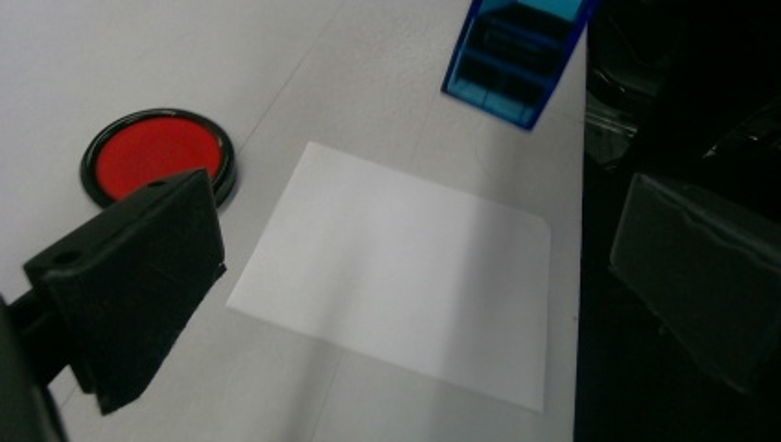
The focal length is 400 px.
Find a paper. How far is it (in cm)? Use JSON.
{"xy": [396, 269], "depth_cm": 20.1}
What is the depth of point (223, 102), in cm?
23.7
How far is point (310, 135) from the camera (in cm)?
23.5
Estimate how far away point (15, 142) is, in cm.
20.1
